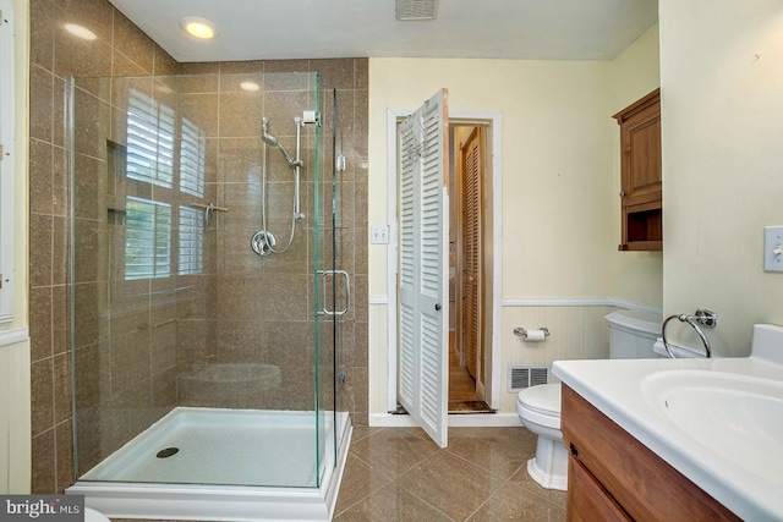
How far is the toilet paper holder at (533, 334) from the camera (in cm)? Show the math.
Edge pixels: (513, 333), (549, 333)
True span ≈ 23.5 cm
Span in pixels = 549 - 513 = 36 px
Focal length ≈ 320 px
Depth = focal length · true span / span in pixels = 320 · 23.5 / 36 = 208.9 cm
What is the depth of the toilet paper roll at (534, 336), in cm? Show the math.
Edge pixels: (525, 335), (547, 335)
True span ≈ 13.8 cm
Span in pixels = 547 - 525 = 22 px
Depth = focal length · true span / span in pixels = 320 · 13.8 / 22 = 200.7 cm
